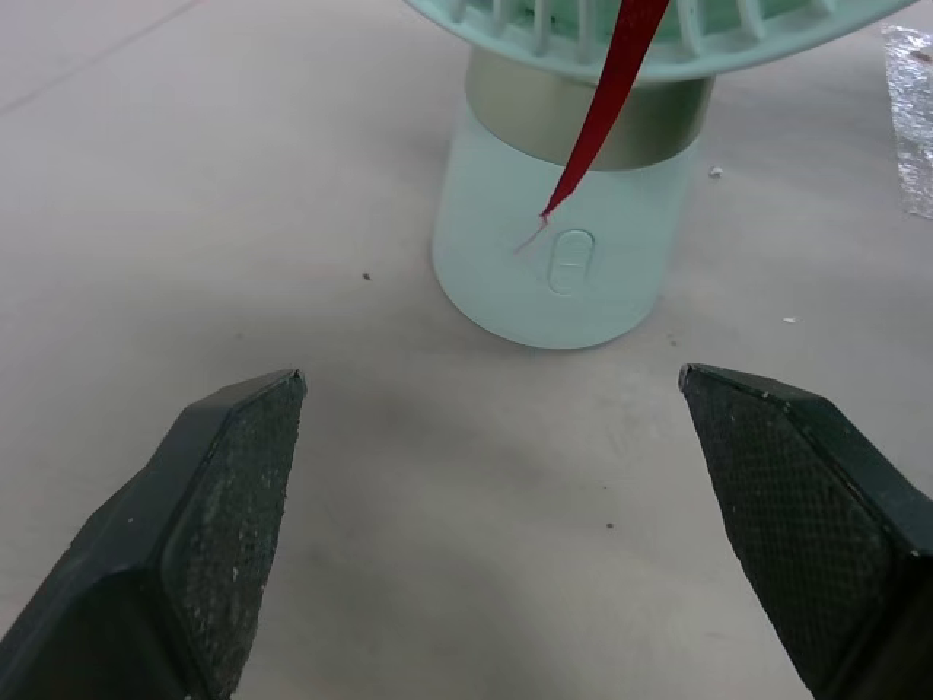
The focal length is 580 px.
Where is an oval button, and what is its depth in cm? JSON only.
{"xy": [572, 255], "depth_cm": 15.6}
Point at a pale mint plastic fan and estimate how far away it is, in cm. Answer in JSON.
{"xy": [578, 288], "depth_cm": 16.4}
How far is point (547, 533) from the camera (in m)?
0.14
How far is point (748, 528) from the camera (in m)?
0.08
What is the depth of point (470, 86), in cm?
14.8
